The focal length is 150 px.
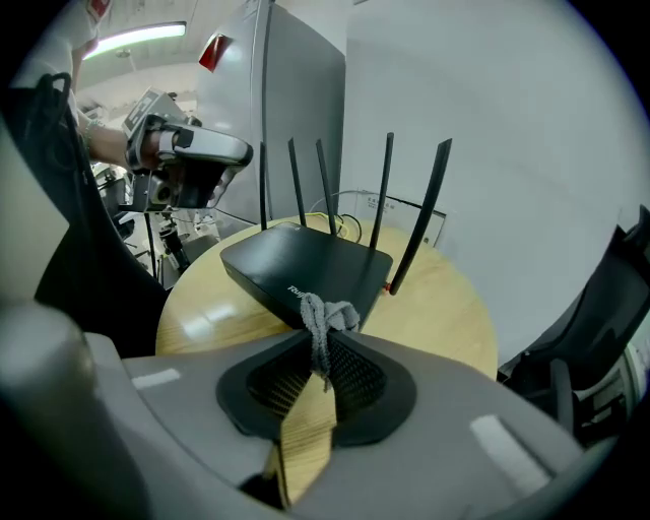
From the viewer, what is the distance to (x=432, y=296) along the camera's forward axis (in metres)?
0.225

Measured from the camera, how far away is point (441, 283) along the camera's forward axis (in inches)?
9.79

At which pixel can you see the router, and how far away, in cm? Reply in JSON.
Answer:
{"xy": [304, 267], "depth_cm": 20.8}

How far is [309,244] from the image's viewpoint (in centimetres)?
26.1

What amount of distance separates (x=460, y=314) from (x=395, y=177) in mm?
412

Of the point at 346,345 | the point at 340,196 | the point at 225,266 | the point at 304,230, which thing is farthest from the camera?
the point at 340,196

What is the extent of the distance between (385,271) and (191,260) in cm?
84.0

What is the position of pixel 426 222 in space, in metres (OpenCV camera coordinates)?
(0.113, -0.036, 0.149)

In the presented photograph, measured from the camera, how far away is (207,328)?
16.3 cm

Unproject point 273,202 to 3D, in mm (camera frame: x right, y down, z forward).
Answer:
(-176, -188, 513)

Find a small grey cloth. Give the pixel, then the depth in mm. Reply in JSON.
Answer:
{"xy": [328, 317], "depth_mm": 107}

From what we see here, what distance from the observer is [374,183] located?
481 millimetres

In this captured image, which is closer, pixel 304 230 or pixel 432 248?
pixel 304 230

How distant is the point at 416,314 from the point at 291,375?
0.197 metres

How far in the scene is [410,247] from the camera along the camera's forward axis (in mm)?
168

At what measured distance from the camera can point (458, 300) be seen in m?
0.214

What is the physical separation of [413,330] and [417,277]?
12.3 cm

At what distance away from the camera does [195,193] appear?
5.58 inches

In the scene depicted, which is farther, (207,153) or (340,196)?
(340,196)
